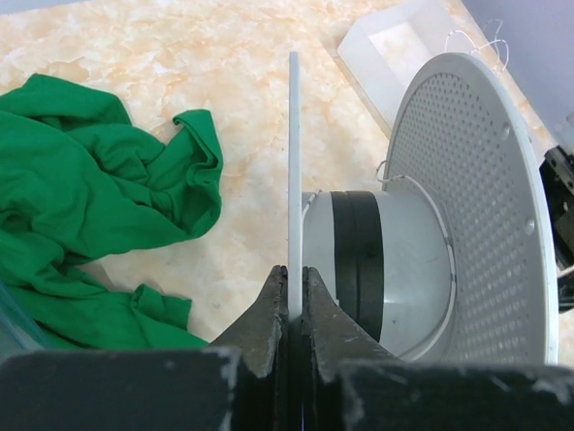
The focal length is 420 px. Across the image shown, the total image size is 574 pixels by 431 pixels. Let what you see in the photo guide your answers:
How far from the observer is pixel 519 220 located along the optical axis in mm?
112

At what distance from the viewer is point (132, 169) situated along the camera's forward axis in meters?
0.397

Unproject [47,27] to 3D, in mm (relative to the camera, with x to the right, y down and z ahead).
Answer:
(-250, -197, 444)

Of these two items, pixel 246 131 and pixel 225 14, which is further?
pixel 225 14

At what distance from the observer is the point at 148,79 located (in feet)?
1.526

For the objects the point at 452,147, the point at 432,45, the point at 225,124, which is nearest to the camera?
the point at 452,147

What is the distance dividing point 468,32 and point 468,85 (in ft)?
2.194

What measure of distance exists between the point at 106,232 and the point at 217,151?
13.4 centimetres

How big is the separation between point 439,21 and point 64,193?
57.8 cm

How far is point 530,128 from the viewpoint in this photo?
68.2 cm

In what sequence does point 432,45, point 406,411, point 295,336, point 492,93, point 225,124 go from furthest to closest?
point 432,45 → point 225,124 → point 492,93 → point 295,336 → point 406,411

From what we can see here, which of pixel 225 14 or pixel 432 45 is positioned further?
pixel 432 45

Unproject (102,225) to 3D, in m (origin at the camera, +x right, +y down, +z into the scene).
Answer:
(-0.157, 0.009, 0.358)

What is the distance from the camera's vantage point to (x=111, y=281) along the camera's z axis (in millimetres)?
386

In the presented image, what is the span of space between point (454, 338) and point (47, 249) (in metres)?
0.293

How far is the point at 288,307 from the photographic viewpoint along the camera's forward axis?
10.3cm

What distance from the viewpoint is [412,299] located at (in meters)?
0.158

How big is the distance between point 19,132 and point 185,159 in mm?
143

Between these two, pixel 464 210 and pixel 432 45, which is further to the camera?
pixel 432 45

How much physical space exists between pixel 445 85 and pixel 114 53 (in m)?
0.409

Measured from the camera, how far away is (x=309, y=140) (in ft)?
1.689

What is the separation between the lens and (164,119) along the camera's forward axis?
45.5cm

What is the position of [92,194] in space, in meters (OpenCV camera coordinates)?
(-0.166, -0.018, 0.360)
